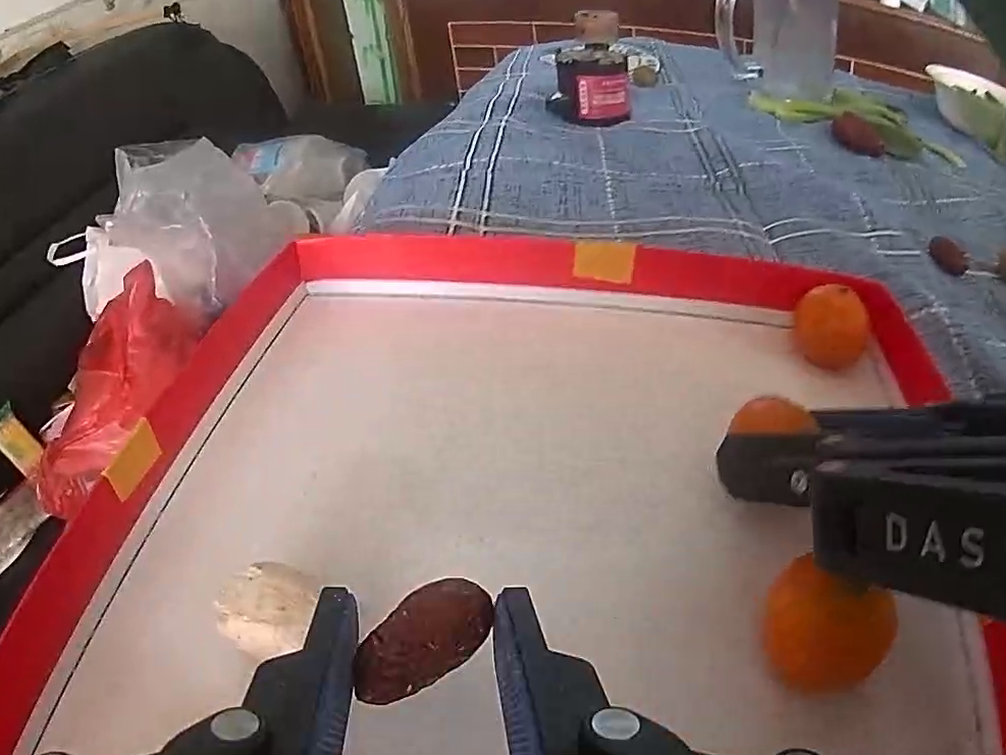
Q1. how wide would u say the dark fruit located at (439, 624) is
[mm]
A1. 16 millimetres

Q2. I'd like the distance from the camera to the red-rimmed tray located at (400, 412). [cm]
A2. 21.3 centimetres

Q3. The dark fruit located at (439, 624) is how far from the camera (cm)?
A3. 11.4 centimetres

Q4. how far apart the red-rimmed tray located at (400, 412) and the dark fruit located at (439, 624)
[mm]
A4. 109 millimetres

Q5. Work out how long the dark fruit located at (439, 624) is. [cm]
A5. 3.1 centimetres

